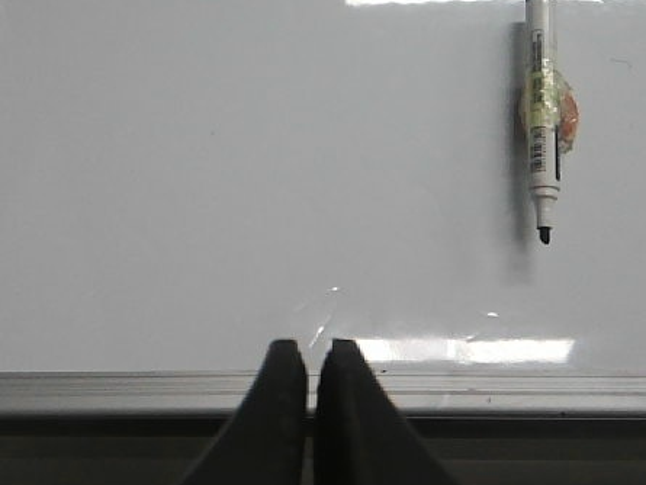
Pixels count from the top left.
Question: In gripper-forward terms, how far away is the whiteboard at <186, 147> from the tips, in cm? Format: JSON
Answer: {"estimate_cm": 25.2}

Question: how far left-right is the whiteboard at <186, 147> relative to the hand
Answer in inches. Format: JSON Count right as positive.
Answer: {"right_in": -2.4}

